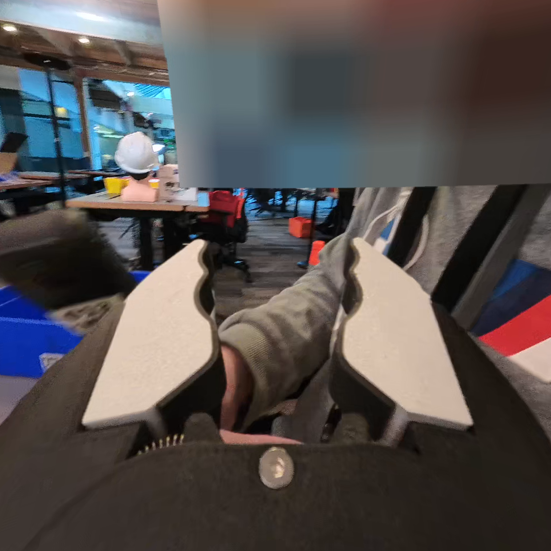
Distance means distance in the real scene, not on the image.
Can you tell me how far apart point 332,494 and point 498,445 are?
35mm

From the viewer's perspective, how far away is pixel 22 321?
0.396 metres

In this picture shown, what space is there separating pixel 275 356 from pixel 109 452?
23.3cm

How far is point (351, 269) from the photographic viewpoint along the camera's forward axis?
0.338ft

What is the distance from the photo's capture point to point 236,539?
4.3 centimetres

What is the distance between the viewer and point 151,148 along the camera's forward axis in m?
1.643

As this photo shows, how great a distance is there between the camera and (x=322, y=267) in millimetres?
380

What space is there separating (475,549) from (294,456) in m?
0.027

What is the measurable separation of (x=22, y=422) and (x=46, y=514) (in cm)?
2.1

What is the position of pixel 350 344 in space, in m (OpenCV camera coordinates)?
(0.020, 0.018, 0.076)

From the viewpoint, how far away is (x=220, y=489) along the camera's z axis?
1.89 inches

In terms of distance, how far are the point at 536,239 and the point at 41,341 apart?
0.536 meters

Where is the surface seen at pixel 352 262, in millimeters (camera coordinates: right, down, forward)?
(30, -5, 111)

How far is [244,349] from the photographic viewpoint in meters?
0.266

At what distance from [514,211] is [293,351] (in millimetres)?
212

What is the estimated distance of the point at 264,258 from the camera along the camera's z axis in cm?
349.2

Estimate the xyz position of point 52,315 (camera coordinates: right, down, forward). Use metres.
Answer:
(-0.120, 0.021, 0.161)

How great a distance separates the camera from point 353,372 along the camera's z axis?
0.228 ft
